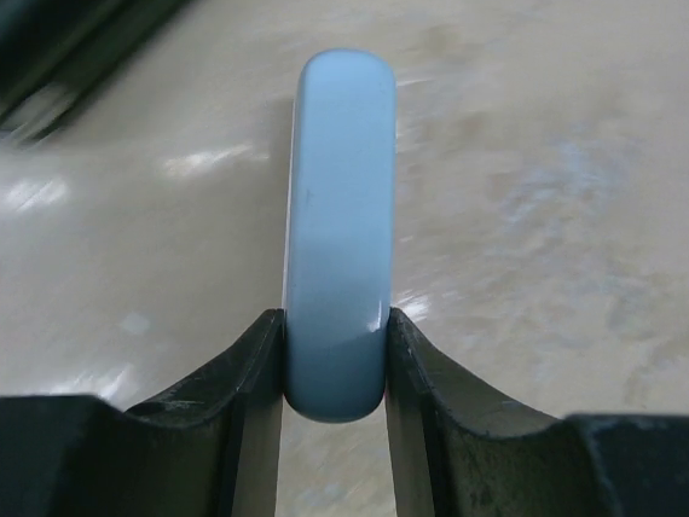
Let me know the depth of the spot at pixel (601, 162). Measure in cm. 22.1 cm
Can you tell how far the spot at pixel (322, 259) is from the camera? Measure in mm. 128 mm
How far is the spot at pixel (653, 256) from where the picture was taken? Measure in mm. 235 mm
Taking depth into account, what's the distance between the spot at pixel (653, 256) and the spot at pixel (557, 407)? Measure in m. 0.088 m
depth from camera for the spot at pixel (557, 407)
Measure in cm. 23.4 cm
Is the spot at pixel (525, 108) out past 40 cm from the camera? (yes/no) no
